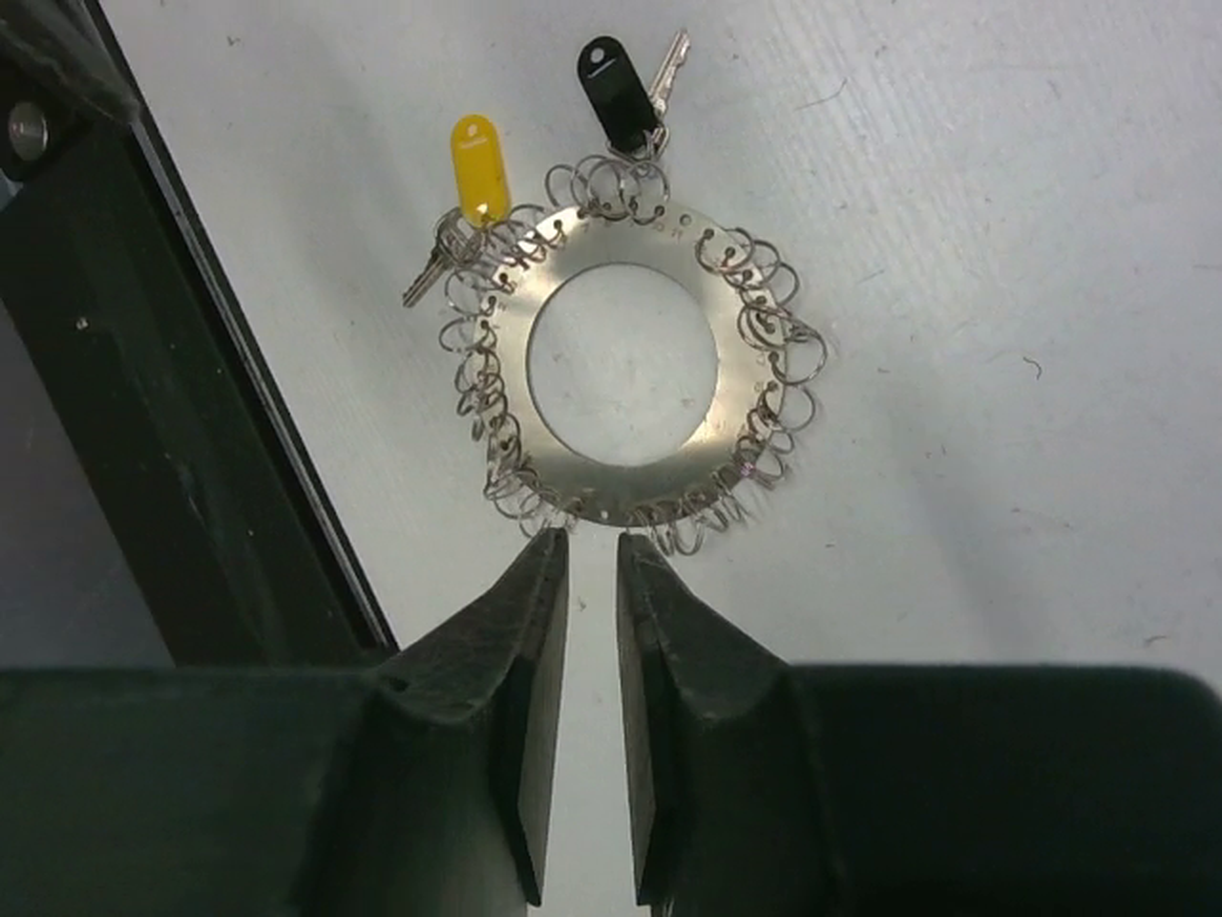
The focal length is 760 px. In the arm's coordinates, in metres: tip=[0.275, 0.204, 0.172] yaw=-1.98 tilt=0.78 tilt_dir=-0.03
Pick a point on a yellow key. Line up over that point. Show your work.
Yellow key: pixel (472, 142)
Where the gripper would land: (741, 442)
Gap right in the picture ≈ -0.121 m
Gap up in the picture ≈ 0.126 m
Picture right, in the arm's axes = (cos(yaw), sin(yaw)) = (cos(-1.98), sin(-1.98)) = (-0.398, -0.917)
Picture up, in the arm's axes = (-sin(yaw), cos(yaw)) = (0.917, -0.398)
Move = gap right × picture right + gap up × picture up = -0.121 × (-0.398, -0.917) + 0.126 × (0.917, -0.398) = (0.164, 0.061) m
Goal = tip + move = (0.275, 0.204) + (0.164, 0.061) = (0.439, 0.265) m
Length of the move = √(0.164² + 0.061²) = 0.175 m
Lined up before moving (within 0.02 m)? 0.175 ≥ 0.02, so no
